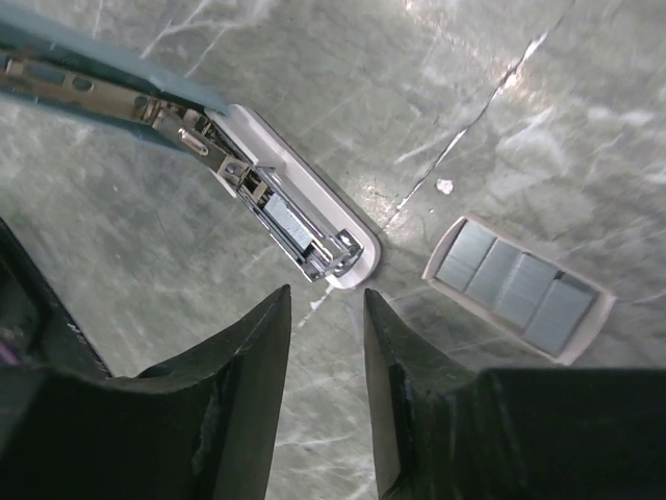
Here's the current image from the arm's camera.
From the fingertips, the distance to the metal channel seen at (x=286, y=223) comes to 41 millimeters.
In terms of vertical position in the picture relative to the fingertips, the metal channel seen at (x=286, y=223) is further up.
